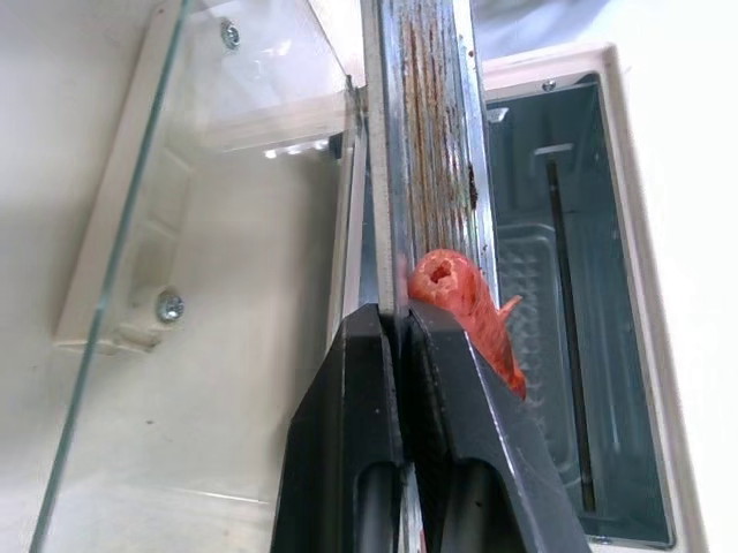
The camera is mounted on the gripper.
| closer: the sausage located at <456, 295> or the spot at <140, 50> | The sausage located at <456, 295> |
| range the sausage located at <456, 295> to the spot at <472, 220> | 0.08m |
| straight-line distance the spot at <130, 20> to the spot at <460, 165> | 0.15m |
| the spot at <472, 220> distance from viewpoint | 0.16m |
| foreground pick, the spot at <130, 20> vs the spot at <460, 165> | The spot at <460, 165> |
